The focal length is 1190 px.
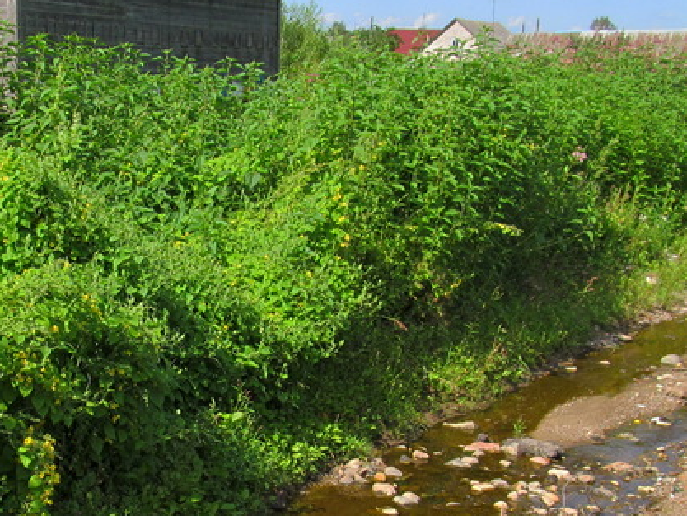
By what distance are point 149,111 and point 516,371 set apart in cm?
442

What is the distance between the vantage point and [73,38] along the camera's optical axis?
11.0 meters

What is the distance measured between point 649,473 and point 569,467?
0.59 metres

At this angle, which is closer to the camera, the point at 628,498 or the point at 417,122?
the point at 628,498

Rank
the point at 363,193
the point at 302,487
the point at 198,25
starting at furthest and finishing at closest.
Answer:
the point at 198,25 → the point at 363,193 → the point at 302,487

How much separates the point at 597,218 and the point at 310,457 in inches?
300

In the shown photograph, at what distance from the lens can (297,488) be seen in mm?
8746

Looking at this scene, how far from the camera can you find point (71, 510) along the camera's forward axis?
6.73 m

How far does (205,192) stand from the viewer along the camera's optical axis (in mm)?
10272

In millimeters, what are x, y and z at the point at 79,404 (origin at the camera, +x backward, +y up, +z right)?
(-6690, -841, -1510)

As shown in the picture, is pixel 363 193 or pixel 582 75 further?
pixel 582 75

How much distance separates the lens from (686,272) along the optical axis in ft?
55.0

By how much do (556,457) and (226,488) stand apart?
311 centimetres

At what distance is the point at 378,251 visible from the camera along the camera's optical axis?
10465 millimetres

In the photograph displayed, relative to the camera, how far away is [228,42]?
16.9 metres

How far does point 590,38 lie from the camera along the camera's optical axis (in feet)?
76.4

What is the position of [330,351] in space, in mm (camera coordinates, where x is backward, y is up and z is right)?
(-9190, -720, -111)

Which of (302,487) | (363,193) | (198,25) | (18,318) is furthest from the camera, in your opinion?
(198,25)

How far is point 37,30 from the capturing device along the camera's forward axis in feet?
41.5

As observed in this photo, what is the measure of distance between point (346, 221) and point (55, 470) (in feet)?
13.9

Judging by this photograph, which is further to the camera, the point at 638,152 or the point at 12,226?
the point at 638,152

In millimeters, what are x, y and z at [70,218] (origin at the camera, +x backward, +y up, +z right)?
(-7643, 263, -1782)

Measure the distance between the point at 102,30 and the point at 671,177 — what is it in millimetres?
8351
